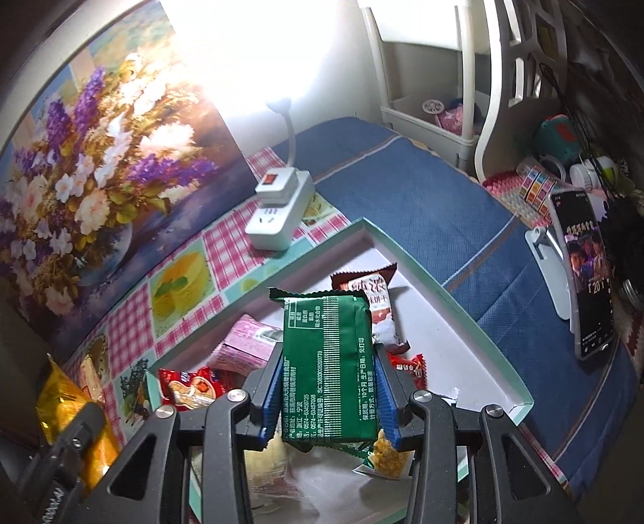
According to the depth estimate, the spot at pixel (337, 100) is 15.8 inches from the camera.
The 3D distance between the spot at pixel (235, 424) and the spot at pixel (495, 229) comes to 11.5 inches.
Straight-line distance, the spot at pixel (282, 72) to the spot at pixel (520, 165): 16.7 inches.
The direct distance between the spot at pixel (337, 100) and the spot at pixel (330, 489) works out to 23.3 inches.
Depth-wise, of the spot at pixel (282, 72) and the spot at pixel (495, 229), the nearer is the spot at pixel (495, 229).
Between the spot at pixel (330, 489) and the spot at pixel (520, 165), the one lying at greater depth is the spot at pixel (520, 165).
